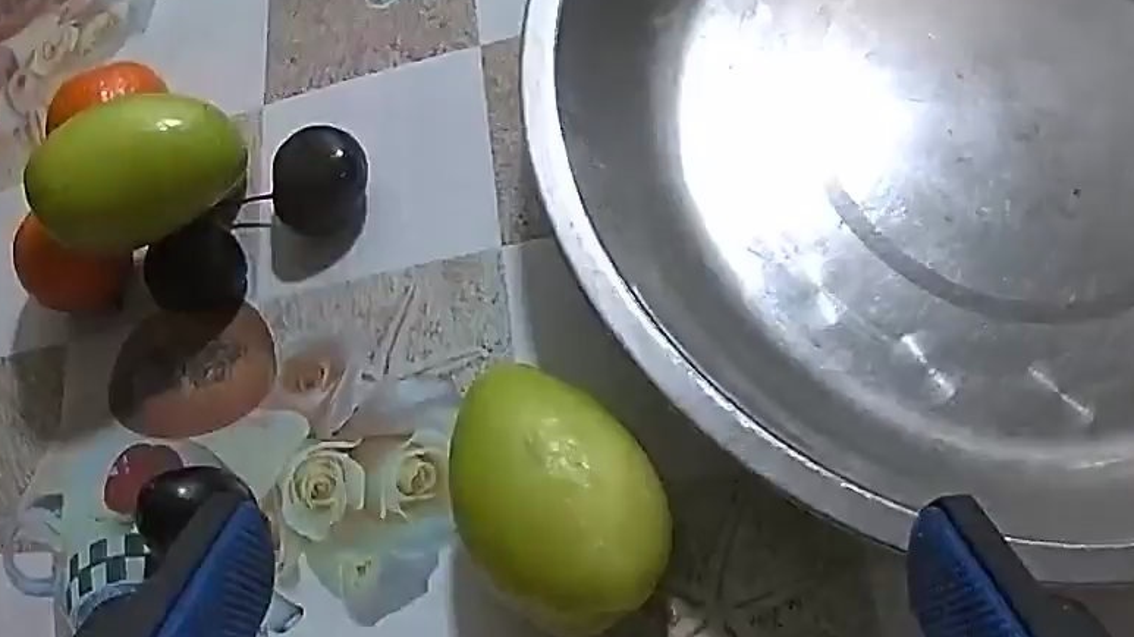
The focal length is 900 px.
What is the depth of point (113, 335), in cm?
22.6
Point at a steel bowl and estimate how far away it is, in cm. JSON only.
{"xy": [974, 124], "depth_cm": 20.3}
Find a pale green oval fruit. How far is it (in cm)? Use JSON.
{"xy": [559, 508], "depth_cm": 15.4}
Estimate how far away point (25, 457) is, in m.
0.215
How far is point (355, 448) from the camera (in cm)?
20.0
